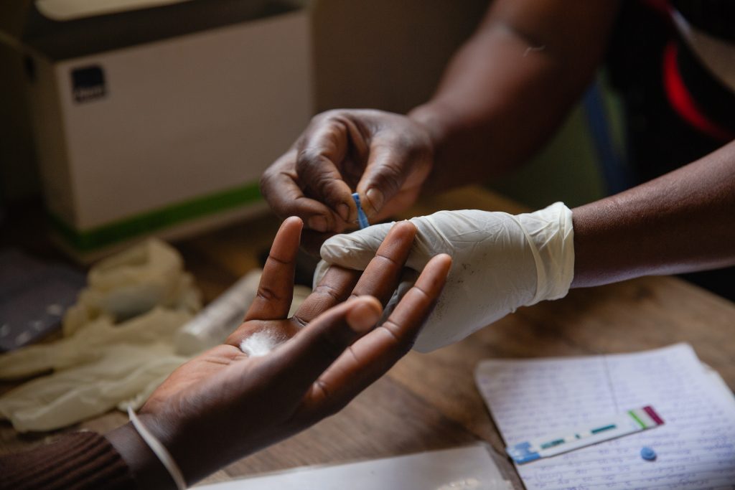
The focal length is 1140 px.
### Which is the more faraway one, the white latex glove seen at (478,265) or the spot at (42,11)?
the spot at (42,11)

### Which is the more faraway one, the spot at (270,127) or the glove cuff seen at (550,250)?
the spot at (270,127)

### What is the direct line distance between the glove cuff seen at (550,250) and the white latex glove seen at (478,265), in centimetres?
5.9 centimetres

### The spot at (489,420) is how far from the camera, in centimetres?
90.0 centimetres

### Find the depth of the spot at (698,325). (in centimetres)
100.7 centimetres

